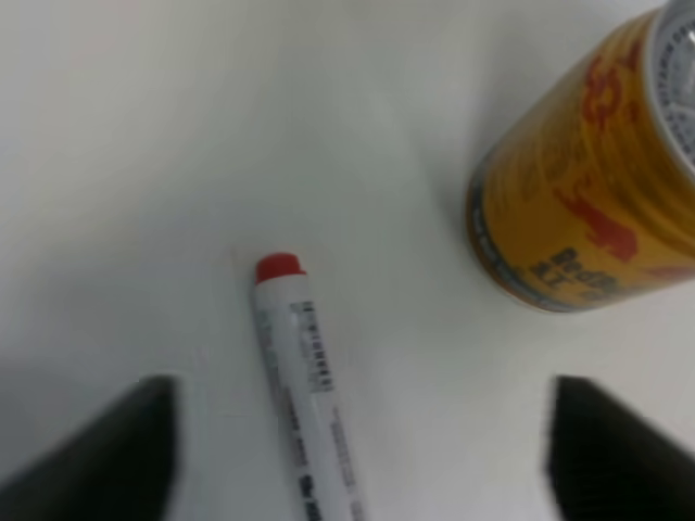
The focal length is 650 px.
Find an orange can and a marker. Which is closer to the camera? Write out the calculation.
Orange can: at (580, 211), depth ≈ 15.8 cm
Marker: at (286, 312), depth ≈ 18.2 cm
Compare the depths: 15.8 < 18.2
Answer: orange can
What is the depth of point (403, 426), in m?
0.187
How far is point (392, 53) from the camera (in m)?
0.221
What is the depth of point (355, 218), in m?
0.201
